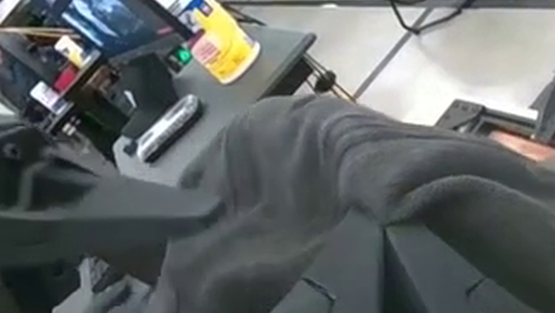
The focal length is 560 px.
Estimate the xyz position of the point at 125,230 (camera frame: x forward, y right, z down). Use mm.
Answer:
(143, -37, 18)

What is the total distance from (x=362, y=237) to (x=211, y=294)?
6.6 cm

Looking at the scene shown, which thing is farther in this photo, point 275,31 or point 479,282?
point 275,31

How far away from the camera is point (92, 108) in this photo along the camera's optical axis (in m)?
3.68

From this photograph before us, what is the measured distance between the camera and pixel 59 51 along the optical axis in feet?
12.38

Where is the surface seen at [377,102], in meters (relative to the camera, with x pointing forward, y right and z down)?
(2.792, 0.508, -0.270)

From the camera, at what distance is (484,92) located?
87.58 inches

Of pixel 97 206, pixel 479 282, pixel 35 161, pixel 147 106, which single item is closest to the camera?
pixel 479 282

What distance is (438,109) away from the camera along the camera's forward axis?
93.51 inches

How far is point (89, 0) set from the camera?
3.293 ft

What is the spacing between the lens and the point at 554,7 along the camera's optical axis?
224.2 centimetres

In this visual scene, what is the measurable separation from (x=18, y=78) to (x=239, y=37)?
3276 mm

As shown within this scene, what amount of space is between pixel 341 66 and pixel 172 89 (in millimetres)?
2175

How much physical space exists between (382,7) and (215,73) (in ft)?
8.60

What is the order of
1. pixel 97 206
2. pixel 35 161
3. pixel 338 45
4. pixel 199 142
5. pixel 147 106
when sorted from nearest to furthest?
1. pixel 97 206
2. pixel 35 161
3. pixel 199 142
4. pixel 147 106
5. pixel 338 45

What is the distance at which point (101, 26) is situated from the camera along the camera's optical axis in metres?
1.10

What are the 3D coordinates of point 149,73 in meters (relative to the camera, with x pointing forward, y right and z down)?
(1.281, -0.284, -0.187)

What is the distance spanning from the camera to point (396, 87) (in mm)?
2755

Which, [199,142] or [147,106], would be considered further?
[147,106]

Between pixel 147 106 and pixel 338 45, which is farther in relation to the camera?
pixel 338 45

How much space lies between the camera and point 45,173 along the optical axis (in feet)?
0.54

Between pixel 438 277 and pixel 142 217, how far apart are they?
87 millimetres

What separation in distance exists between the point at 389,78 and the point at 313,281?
9.450ft
